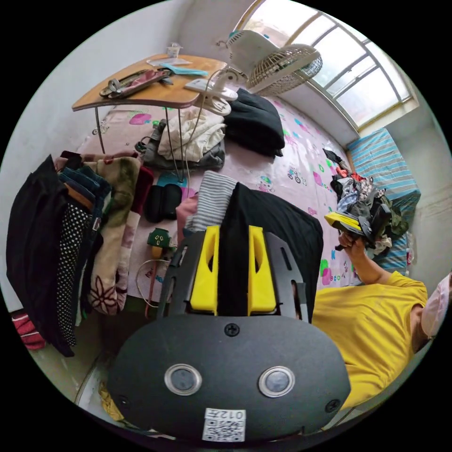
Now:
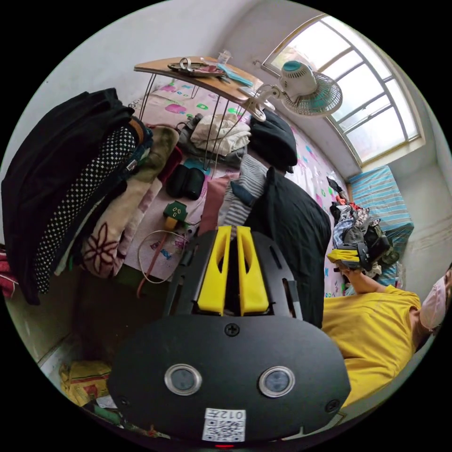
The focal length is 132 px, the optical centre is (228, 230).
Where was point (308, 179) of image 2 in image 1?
[301, 156]
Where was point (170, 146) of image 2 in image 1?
[132, 178]
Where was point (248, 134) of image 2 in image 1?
[222, 126]
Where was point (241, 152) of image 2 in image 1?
[216, 151]
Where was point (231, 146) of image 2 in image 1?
[203, 148]
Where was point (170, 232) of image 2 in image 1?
[159, 260]
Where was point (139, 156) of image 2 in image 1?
[99, 211]
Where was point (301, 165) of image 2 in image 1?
[291, 142]
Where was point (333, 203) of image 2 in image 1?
[334, 177]
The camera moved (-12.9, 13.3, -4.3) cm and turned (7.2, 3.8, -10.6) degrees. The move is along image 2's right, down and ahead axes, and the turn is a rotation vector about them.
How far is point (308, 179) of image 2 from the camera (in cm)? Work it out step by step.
Match in image 1: (301, 156)
Lens distortion: too large to triangulate
Estimated depth ≈ 137.5 cm
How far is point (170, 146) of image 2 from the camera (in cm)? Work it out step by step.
Match in image 1: (132, 178)
Lens distortion: too large to triangulate
Estimated depth ≈ 47.6 cm
